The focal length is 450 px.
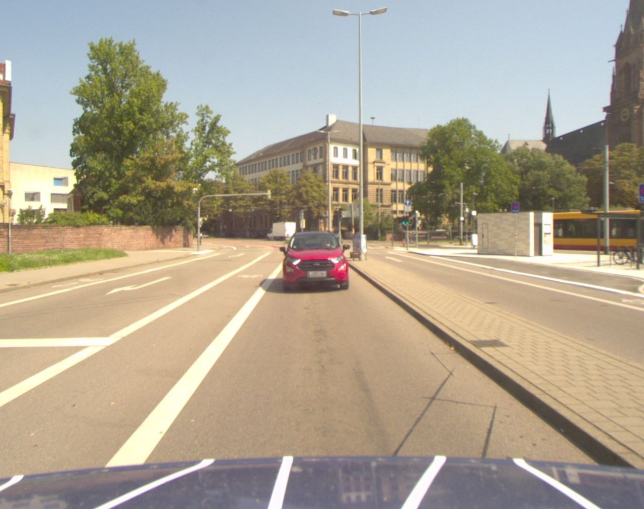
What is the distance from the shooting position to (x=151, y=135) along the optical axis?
48.1m

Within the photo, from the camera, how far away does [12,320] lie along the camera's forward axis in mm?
9177

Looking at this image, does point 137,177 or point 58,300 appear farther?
point 137,177

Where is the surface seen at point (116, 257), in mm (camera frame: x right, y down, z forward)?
(-13123, 167, 27512)

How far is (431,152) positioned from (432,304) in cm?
7218

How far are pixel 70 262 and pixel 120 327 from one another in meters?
16.5

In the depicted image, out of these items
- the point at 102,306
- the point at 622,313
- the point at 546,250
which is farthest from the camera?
the point at 546,250

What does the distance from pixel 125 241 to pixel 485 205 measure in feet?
182

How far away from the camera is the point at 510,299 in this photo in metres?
11.8

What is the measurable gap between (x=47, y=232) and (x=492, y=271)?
101 ft

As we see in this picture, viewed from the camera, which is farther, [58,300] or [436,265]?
[436,265]

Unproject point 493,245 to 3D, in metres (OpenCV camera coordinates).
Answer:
(11.21, -0.65, 30.93)

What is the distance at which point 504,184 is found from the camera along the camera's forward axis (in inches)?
2896

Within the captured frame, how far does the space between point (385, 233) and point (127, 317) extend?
2823 inches

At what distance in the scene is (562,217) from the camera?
127 ft

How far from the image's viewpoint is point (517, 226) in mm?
29511

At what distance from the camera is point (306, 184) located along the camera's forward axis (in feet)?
260

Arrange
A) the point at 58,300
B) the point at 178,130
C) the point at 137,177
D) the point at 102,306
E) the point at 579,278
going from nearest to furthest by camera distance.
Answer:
the point at 102,306, the point at 58,300, the point at 579,278, the point at 137,177, the point at 178,130

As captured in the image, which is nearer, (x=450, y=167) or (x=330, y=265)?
(x=330, y=265)

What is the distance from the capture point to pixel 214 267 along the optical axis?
72.9 feet

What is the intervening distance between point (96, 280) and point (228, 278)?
5.43 m

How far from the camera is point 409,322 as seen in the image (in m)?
8.42

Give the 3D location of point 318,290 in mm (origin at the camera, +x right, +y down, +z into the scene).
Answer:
(-183, 1045, 13588)
